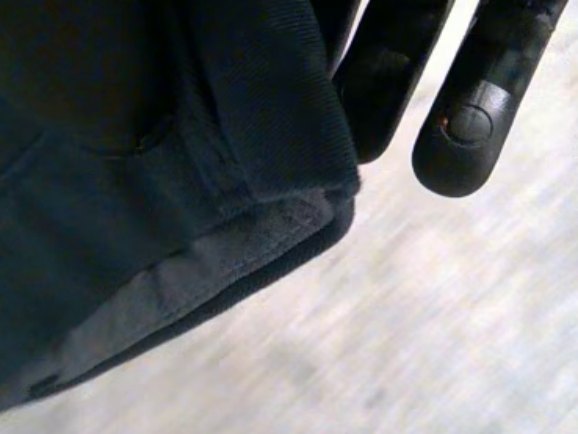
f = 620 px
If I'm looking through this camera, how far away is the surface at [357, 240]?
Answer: 58.4 cm.
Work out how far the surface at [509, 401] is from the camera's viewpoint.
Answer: 57.1 cm.
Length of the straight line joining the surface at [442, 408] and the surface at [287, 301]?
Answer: 16.4 cm.
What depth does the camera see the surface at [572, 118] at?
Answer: 69.7 cm.
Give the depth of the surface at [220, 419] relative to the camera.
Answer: 50.1 cm.
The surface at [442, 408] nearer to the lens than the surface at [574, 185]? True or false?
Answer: True.
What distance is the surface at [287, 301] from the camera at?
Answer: 54.7 cm.
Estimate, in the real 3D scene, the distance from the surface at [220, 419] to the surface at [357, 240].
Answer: 20.2 cm.
